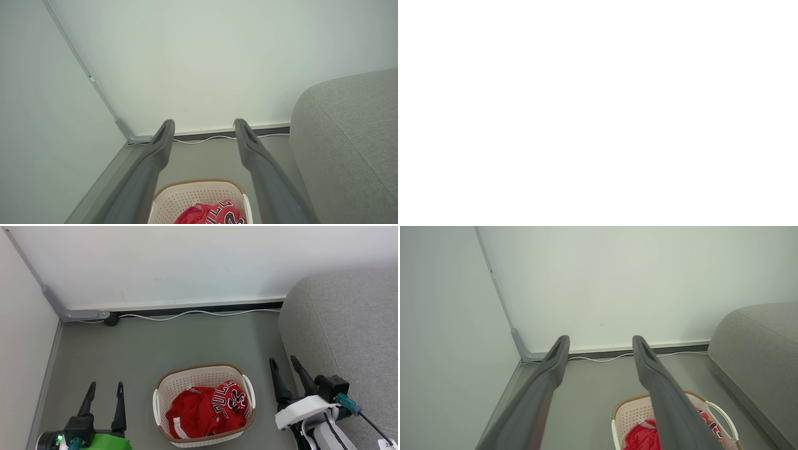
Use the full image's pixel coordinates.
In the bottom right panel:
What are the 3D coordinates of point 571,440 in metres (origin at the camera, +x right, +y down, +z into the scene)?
(-0.082, 0.308, 0.475)

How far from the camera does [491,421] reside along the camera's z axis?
46.6 centimetres

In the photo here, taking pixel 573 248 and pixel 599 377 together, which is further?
pixel 599 377

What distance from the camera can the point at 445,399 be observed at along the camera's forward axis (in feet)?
1.07

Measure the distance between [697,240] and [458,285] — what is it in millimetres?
739

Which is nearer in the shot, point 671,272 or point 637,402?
point 637,402

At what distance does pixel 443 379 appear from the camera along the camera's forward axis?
0.33m

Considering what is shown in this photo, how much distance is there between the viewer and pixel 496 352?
519 mm

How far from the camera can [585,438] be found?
1.572 ft

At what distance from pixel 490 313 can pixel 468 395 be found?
25.1 cm

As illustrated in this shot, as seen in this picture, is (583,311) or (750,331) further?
(583,311)

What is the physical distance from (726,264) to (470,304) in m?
0.87

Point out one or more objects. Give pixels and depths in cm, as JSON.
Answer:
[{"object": "basket", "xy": [629, 417], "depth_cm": 46.5}]

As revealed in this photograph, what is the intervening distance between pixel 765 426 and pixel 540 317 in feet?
2.65

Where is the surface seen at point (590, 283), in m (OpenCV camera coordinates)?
(-0.030, -0.203, 0.584)

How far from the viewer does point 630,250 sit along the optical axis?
532mm

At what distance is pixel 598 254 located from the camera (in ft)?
1.74

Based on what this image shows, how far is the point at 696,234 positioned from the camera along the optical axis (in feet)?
1.68
